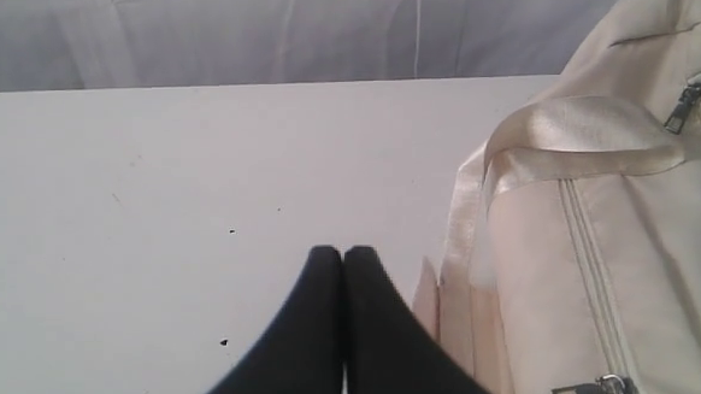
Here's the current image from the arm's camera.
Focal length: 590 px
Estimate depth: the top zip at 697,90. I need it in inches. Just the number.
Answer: 15.3
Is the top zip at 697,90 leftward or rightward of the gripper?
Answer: right
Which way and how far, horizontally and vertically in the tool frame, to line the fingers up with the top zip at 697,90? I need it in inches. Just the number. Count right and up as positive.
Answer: [9.2, -1.6]
